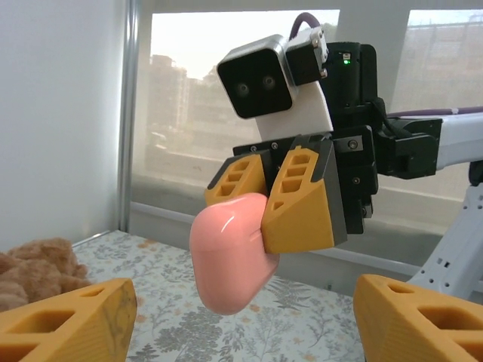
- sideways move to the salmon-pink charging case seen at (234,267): left: 0.004m
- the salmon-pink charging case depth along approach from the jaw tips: 0.017m
